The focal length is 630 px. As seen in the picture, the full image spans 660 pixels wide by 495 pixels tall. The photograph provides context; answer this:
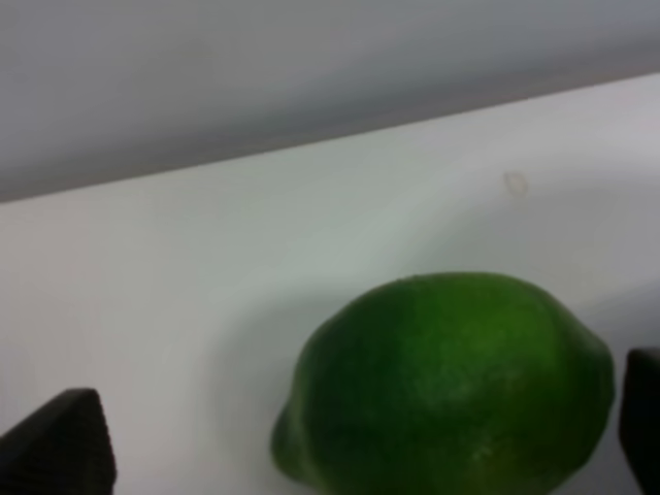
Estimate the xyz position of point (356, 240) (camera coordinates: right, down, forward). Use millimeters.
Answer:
(10, -1, 237)

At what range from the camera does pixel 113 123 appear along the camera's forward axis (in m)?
0.291

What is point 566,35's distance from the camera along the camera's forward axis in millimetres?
283

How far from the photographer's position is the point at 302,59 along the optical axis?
268 millimetres

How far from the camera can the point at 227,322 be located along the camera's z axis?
22.3 centimetres

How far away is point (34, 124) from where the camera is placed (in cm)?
28.9

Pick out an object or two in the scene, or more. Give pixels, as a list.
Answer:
- lime (442, 383)

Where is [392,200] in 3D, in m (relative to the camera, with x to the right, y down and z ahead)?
(0.025, -0.017, 0.247)

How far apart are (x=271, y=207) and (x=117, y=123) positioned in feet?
0.313

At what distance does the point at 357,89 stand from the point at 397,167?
2.16 inches

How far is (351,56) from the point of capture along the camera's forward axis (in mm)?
271

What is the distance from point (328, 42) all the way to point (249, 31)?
33 mm

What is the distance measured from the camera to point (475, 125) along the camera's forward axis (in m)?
0.265

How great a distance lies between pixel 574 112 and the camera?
0.264 m

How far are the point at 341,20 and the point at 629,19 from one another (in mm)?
132
